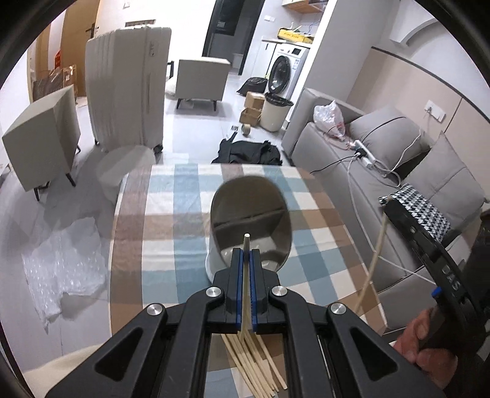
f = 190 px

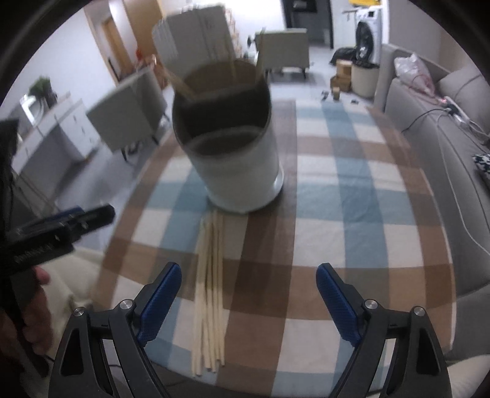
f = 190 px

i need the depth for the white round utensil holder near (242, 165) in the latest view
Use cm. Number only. 18.4
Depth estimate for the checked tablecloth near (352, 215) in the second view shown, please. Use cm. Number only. 23.0
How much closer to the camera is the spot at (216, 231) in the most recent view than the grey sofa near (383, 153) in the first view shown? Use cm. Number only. 55.6
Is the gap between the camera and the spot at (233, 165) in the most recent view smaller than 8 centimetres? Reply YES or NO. NO.
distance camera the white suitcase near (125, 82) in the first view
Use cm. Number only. 53.2
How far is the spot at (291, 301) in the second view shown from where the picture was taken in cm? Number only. 18.9
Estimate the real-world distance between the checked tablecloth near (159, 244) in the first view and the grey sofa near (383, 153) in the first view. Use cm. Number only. 110.9
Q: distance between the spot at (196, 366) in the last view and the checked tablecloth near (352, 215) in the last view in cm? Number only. 27.6
